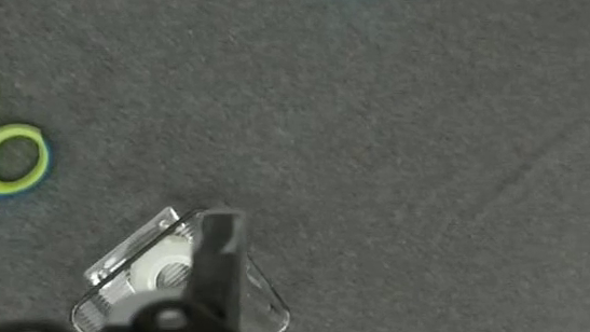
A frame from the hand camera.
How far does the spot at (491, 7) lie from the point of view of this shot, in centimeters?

It's about 60.4 centimeters away.

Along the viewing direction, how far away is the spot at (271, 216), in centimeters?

Approximately 56.8 centimeters.

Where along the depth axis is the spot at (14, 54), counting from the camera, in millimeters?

Roughly 486 millimeters from the viewpoint.

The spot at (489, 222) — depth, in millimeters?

The spot at (489, 222) sits about 643 millimeters away.

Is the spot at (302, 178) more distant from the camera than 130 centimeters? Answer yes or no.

No.

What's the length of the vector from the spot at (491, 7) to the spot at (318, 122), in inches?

6.5 inches or so.

